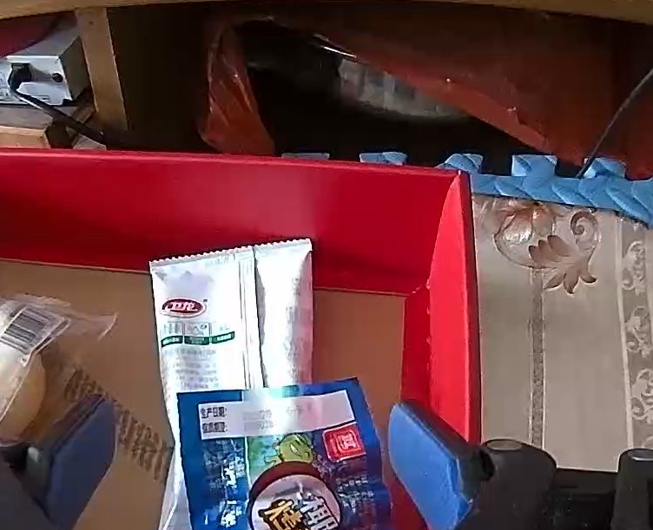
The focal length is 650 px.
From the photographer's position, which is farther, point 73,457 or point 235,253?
point 235,253

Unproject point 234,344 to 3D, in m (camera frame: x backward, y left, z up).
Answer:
(-0.258, 0.037, -0.032)

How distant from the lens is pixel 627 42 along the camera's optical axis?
0.437 metres

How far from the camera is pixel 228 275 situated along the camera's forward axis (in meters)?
0.283

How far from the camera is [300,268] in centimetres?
28.2

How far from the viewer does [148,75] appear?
14.11 inches

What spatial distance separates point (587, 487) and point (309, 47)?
0.346 metres

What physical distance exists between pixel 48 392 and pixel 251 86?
0.708 feet

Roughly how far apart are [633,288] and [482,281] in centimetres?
7.8

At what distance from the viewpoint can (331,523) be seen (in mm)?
200

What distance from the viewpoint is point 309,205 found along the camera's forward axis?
0.902 feet

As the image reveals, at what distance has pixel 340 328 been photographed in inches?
11.30

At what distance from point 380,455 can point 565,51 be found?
0.965 ft

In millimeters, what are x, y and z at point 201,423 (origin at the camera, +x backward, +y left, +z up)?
(-210, 41, -54)

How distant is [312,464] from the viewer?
0.685 feet

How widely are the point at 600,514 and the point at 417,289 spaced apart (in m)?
0.214

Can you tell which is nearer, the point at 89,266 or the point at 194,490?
the point at 194,490

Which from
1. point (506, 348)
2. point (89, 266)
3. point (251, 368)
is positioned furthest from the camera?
point (89, 266)

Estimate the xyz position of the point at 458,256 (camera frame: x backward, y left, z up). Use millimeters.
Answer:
(-233, -48, 3)

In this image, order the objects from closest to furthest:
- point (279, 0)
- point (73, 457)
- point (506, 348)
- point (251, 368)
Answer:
point (73, 457)
point (251, 368)
point (506, 348)
point (279, 0)

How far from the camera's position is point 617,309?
11.38 inches

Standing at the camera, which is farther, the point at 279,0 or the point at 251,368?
the point at 279,0

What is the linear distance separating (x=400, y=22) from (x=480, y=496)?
13.23 inches
